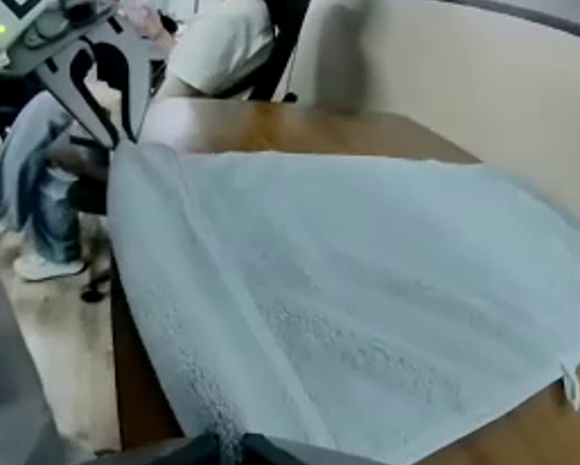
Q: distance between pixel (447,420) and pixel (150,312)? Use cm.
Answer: about 15.7 cm
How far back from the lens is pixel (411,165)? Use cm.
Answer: about 44.3 cm
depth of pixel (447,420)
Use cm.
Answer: about 15.0 cm
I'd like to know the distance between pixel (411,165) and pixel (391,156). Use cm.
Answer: about 3.6 cm
